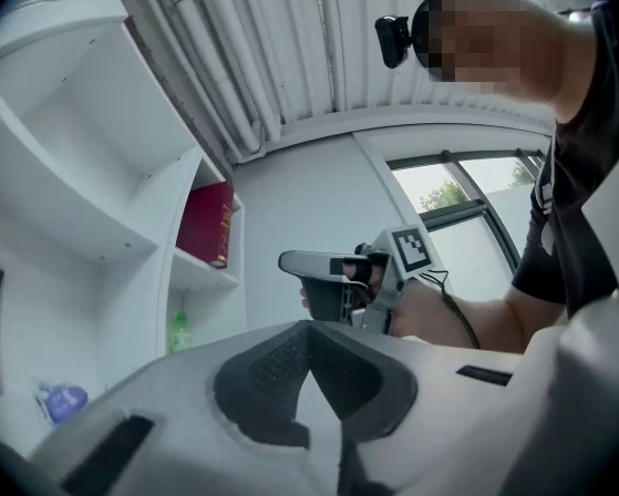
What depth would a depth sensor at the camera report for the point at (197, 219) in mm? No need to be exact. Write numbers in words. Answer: four hundred sixteen millimetres
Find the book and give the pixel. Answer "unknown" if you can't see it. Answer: (209, 224)
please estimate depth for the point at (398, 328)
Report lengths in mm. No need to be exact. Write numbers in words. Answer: one hundred eighty-three millimetres
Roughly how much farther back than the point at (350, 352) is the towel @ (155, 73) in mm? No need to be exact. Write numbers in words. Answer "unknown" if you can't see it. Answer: unknown
